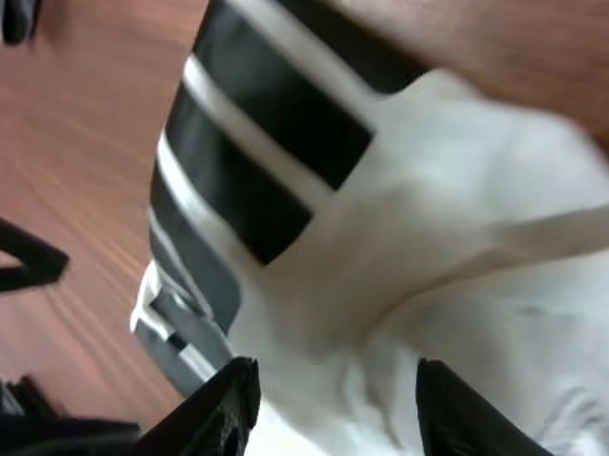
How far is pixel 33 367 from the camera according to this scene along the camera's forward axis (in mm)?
414

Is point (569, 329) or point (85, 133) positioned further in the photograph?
point (85, 133)

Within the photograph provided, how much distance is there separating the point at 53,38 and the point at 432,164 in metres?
0.276

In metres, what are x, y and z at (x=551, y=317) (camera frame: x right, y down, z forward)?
(0.073, 0.027, 0.116)

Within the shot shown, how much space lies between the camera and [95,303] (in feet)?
1.016

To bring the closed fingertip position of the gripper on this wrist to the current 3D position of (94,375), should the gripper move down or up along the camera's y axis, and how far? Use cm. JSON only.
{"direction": "down", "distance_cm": 8.0}

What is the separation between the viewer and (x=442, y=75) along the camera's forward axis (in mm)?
131

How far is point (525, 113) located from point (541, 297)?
0.181 ft

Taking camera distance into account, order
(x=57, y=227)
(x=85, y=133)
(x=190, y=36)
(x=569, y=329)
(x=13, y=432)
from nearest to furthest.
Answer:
(x=13, y=432) → (x=569, y=329) → (x=190, y=36) → (x=85, y=133) → (x=57, y=227)

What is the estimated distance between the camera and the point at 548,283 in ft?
0.375

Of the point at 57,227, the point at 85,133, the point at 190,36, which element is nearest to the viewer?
the point at 190,36

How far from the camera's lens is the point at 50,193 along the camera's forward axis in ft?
1.065

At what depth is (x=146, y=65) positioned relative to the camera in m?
0.227

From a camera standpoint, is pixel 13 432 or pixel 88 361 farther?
pixel 88 361

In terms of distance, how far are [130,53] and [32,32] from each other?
0.121 metres

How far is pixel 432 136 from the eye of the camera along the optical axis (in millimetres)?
131

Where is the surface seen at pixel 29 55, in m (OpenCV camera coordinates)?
(-0.196, -0.124, 0.309)

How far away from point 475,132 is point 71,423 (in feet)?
0.448

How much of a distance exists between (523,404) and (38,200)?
1.180 ft

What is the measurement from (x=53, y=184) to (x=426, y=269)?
29.4 centimetres

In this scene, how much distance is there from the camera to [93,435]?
0.353 feet

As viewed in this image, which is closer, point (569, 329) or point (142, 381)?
point (569, 329)

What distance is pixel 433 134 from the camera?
13.1 cm

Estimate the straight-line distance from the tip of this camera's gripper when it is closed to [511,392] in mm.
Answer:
68

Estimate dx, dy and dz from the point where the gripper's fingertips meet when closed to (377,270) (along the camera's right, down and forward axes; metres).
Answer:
(0.019, -0.019, 0.052)

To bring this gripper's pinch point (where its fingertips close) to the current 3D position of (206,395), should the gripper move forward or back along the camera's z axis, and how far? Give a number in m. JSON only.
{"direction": "back", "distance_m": 0.022}

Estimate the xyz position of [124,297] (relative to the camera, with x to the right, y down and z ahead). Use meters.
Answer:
(-0.118, 0.046, 0.282)
